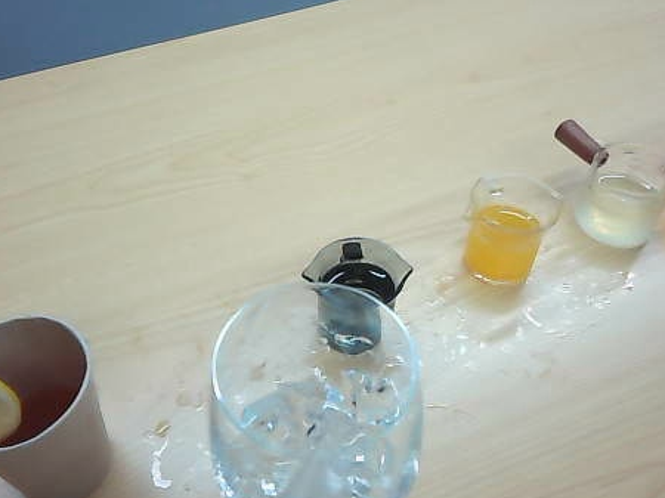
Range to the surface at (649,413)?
Seen from the camera, the surface at (649,413) lies at a depth of 42.1 centimetres.
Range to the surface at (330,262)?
Seen from the camera, the surface at (330,262) lies at a depth of 43.4 centimetres.
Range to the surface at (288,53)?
Seen from the camera, the surface at (288,53) lies at a depth of 69.1 centimetres.
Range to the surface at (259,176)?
Seen from the camera, the surface at (259,176) lies at a depth of 56.5 centimetres.
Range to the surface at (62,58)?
Seen from the camera, the surface at (62,58) lies at a depth of 165.2 centimetres.
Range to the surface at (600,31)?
Seen from the camera, the surface at (600,31) lies at a depth of 72.3 centimetres.
